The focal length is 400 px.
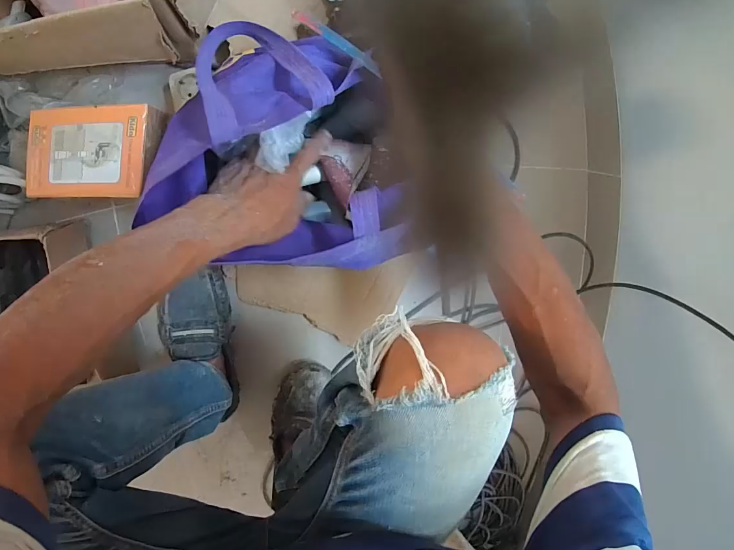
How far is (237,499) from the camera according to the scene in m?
0.687

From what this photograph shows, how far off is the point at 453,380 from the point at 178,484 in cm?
68.0

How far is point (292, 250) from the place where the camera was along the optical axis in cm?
40.2

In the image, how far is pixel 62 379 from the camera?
0.168 meters

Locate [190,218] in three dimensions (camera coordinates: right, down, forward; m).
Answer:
(-0.132, -0.046, 0.283)

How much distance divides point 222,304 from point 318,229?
0.212 m

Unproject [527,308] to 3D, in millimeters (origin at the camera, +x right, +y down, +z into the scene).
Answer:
(134, 25, 312)

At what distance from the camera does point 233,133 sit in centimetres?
29.4

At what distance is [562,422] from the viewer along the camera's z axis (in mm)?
288

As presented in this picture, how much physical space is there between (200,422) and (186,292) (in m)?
0.191

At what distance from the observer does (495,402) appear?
0.222 m

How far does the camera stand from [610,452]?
0.751 feet

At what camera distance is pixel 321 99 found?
1.033ft

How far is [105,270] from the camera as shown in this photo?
0.209 meters

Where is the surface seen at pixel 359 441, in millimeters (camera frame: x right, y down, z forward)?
(-3, 108, 246)

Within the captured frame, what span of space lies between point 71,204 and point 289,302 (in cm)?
36.2
